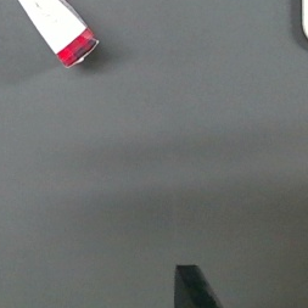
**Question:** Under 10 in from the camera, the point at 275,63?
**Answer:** No.

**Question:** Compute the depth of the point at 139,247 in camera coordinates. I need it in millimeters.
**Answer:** The depth of the point at 139,247 is 621 mm.

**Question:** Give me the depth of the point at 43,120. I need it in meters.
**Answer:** Seen from the camera, the point at 43,120 lies at a depth of 0.555 m.

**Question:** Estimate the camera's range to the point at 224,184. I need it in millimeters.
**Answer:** The point at 224,184 is at a depth of 619 mm.

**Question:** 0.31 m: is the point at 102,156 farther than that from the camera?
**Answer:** Yes.

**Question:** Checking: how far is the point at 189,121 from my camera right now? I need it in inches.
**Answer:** The z-distance from the camera to the point at 189,121 is 23.2 in.

